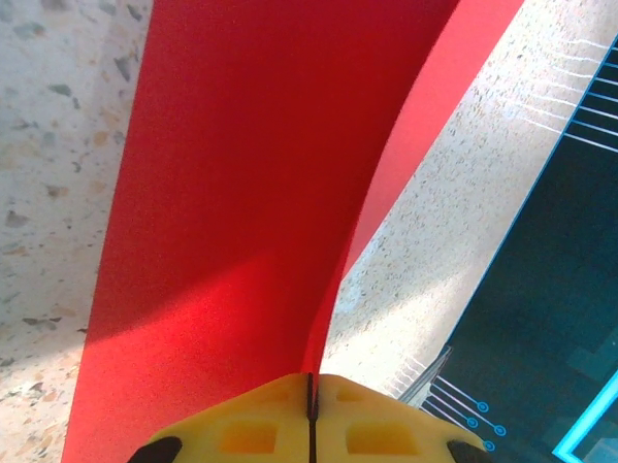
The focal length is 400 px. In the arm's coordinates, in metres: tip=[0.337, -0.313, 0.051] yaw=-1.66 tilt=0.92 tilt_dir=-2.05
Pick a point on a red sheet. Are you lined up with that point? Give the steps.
Red sheet: at (269, 100)
Spot straight below the gripper: (229, 327)
Gap right in the picture ≈ 0.023 m
Gap up in the picture ≈ 0.052 m
Picture right, in the arm's axes = (cos(yaw), sin(yaw)) = (cos(-1.66), sin(-1.66)) = (-0.089, -0.996)
Picture up, in the arm's axes = (-sin(yaw), cos(yaw)) = (0.996, -0.089)
Move = gap right × picture right + gap up × picture up = 0.023 × (-0.089, -0.996) + 0.052 × (0.996, -0.089) = (0.050, -0.028) m
Target = tip + move = (0.337, -0.313) + (0.050, -0.028) = (0.387, -0.341) m
Distance to move = √(0.050² + (-0.028)²) = 0.057 m
Lined up (within 0.02 m)? 0.057 ≥ 0.02, so no
